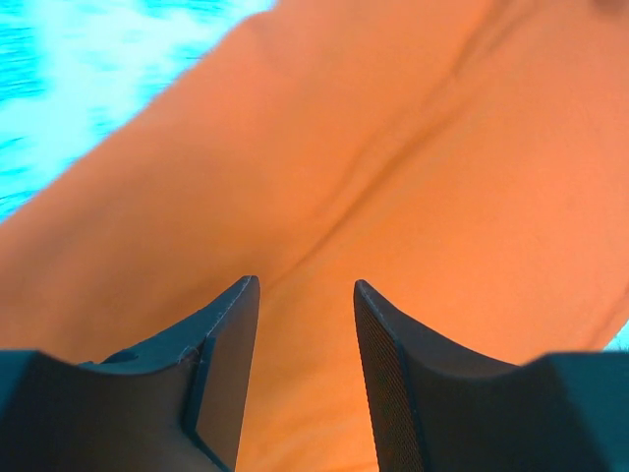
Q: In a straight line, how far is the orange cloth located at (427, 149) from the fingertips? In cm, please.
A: 12.1 cm
